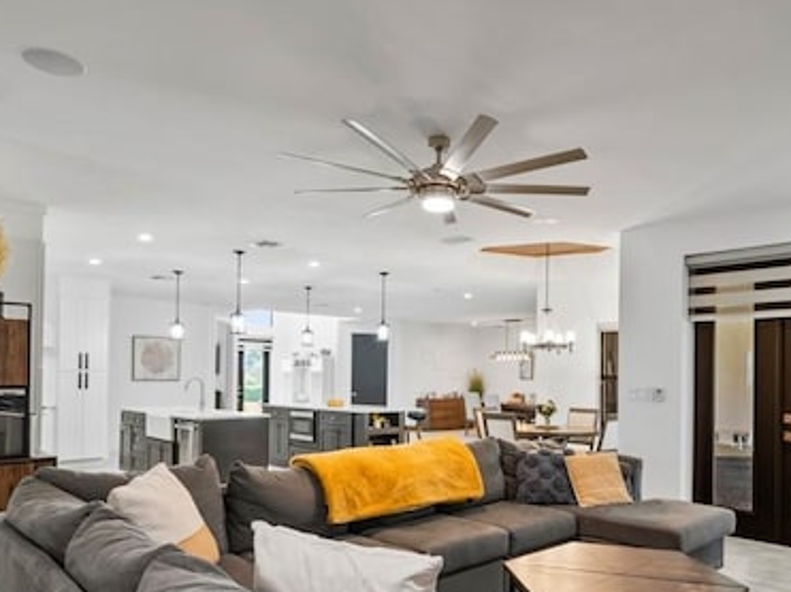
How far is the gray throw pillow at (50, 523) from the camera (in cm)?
222.3
